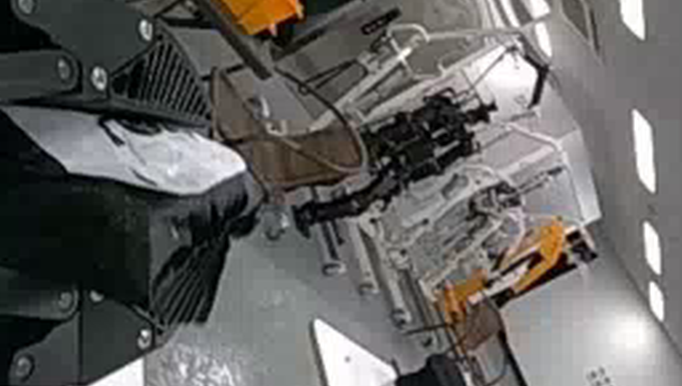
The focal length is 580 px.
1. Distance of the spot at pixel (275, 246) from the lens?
318.0 cm
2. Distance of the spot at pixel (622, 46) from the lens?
464.9 cm
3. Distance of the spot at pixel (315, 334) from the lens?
115.5 cm
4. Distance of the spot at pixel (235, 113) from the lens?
214.0 cm
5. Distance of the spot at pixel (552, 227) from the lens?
598.6 cm
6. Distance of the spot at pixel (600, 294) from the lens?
795.0 cm
